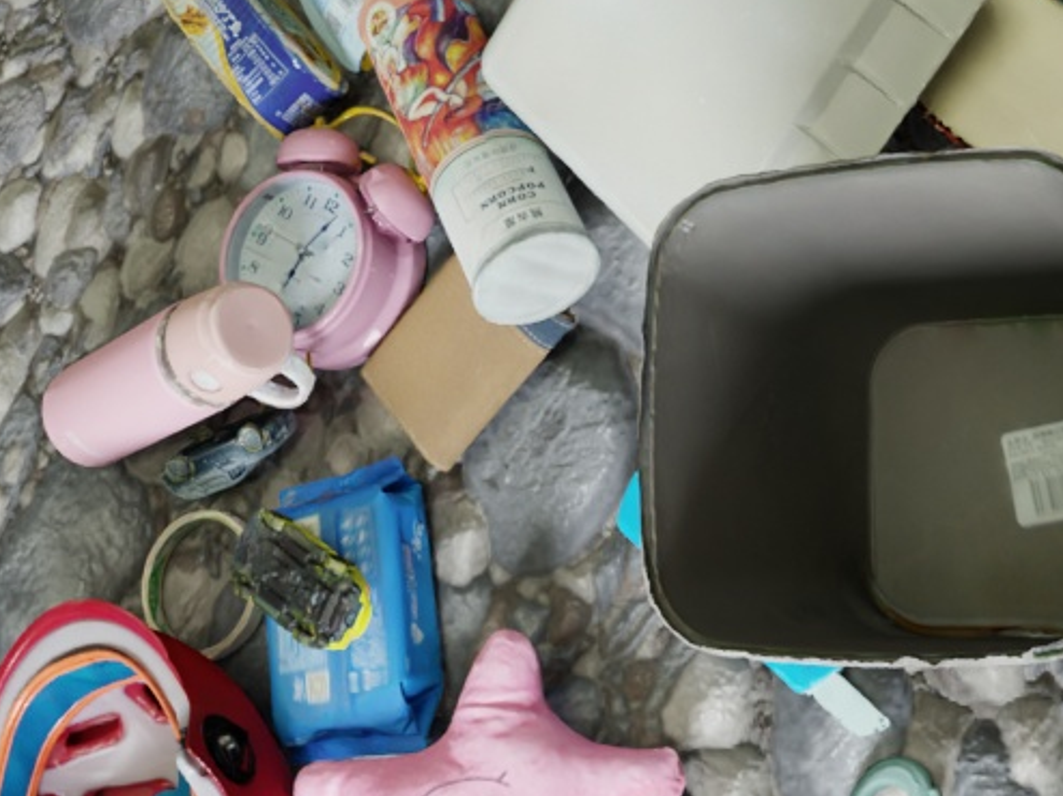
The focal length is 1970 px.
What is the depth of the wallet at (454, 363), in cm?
109.8
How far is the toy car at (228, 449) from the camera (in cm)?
115.6
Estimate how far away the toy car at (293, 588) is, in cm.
104.8
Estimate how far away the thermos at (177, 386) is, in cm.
113.8
